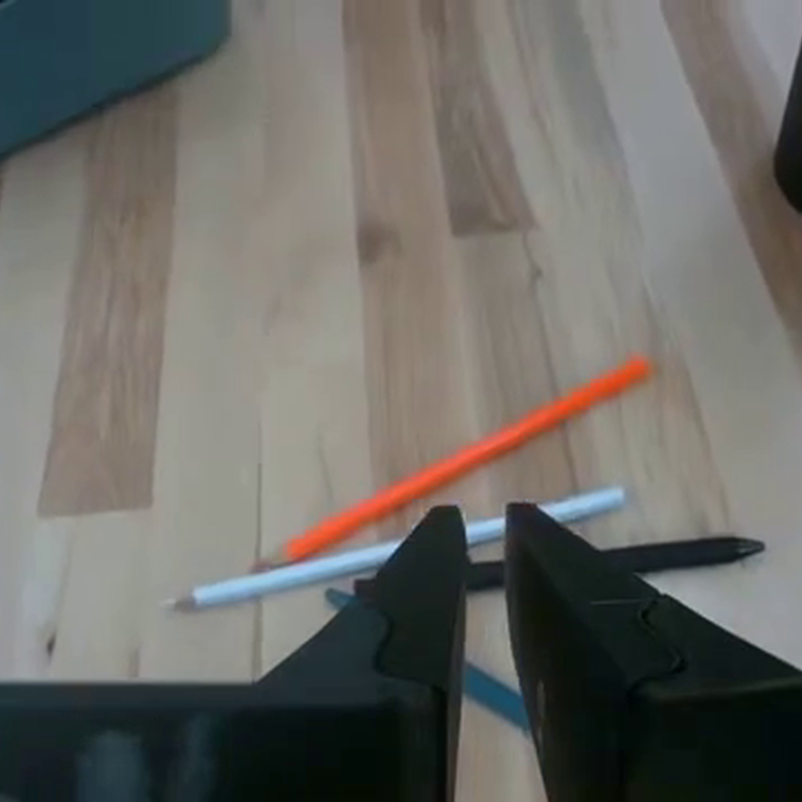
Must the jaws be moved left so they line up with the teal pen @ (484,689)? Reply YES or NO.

NO

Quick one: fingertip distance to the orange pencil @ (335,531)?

around 17.0 centimetres

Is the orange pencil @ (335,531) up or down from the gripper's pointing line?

down

